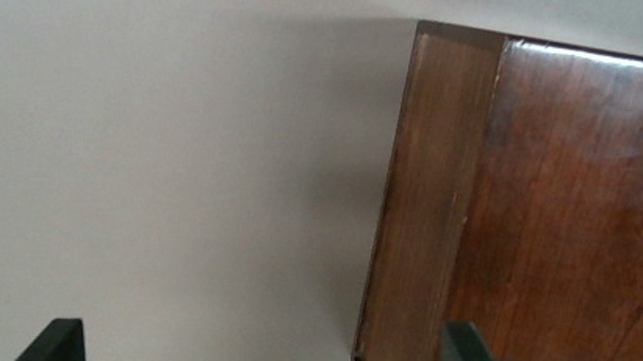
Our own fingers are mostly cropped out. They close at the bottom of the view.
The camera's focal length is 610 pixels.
Robot self-check: advance 34 cm in gripper direction; still short of the block near 589,203? Write 1 for yes and 0 for no. 0
How far must the arm move sideways so the gripper is aligned with the block near 589,203? Reply in plain English. That's 18 cm right.
